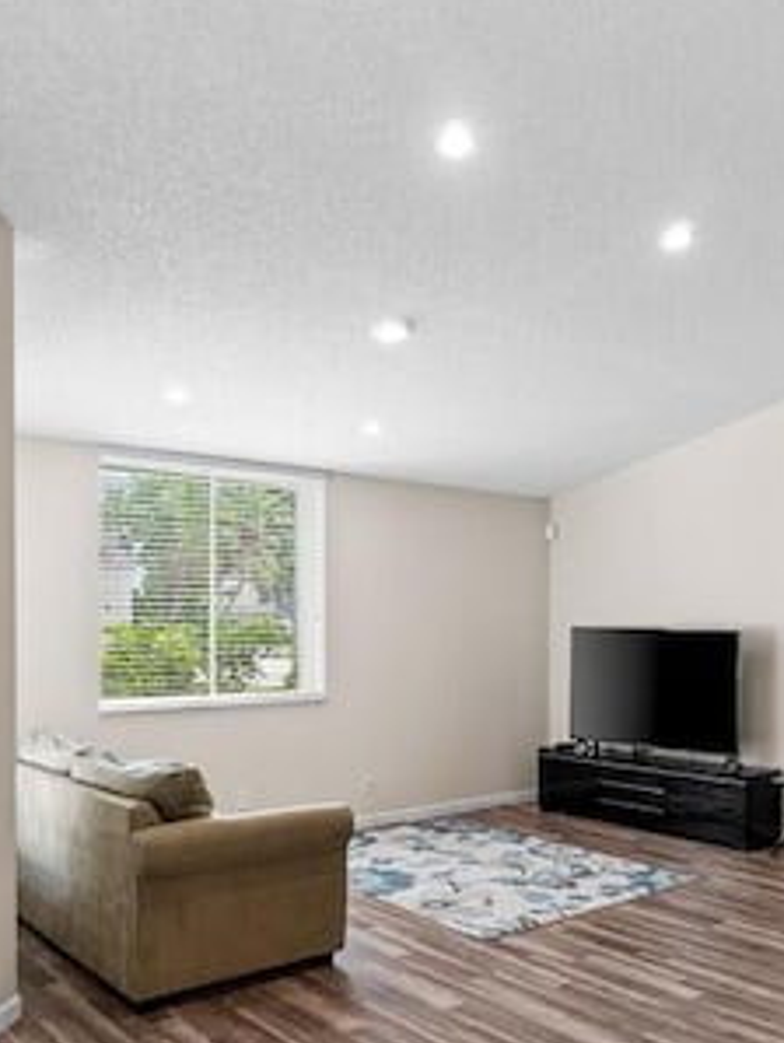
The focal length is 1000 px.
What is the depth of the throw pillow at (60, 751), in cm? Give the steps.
Endpoints: (18, 740), (99, 761)
Actual size ≈ 36.5 cm
Size in pixels = √((99 - 18)² + (761 - 740)²) = 84 px
Depth = focal length × actual size / size in pixels = 1000 × 36.5 / 84 = 434.5 cm
